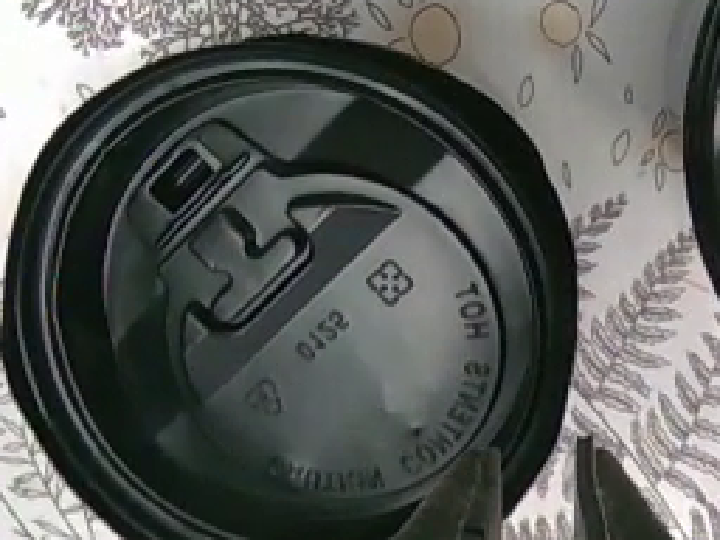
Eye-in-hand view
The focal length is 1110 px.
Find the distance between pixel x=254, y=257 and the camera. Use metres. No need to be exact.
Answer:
Roughly 0.19 m from the viewpoint.
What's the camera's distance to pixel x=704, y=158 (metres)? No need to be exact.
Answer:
Somewhere near 0.12 m.
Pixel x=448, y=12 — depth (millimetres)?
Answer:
It's 214 mm away.
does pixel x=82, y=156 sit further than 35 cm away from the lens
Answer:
No
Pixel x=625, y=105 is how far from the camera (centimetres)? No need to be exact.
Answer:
It's about 21 cm away.
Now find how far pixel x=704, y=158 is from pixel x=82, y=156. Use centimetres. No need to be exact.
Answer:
Somewhere around 10 cm.
